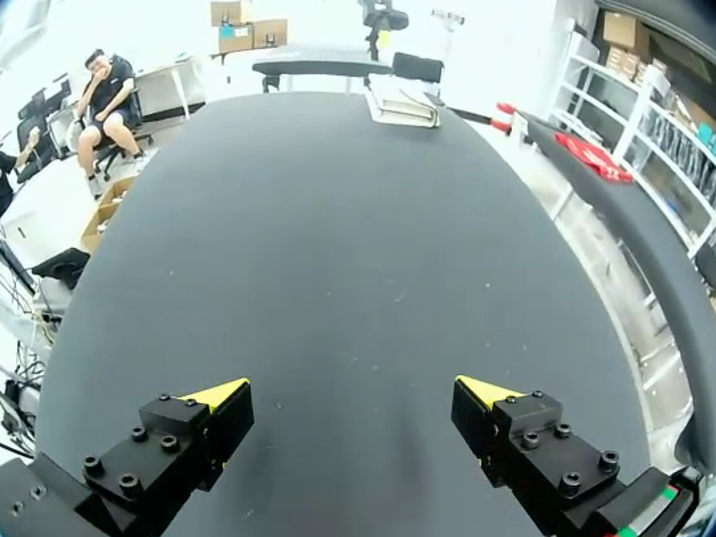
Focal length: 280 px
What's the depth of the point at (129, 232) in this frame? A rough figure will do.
10 inches.
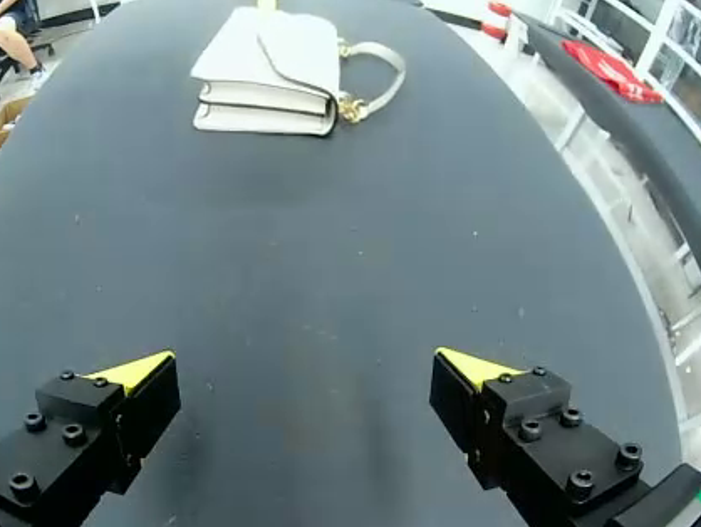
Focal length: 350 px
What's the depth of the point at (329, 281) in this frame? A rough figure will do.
9 inches.
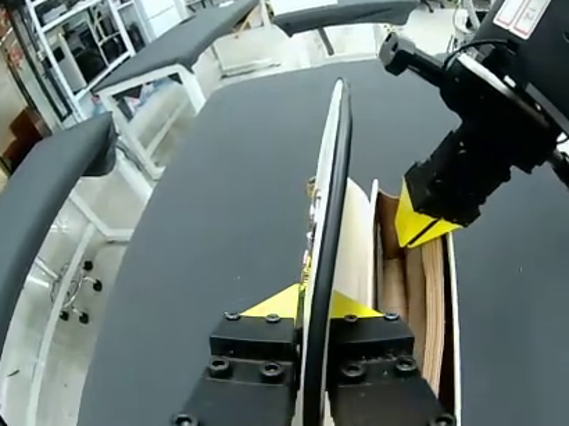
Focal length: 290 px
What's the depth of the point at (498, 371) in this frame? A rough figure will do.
8 inches.
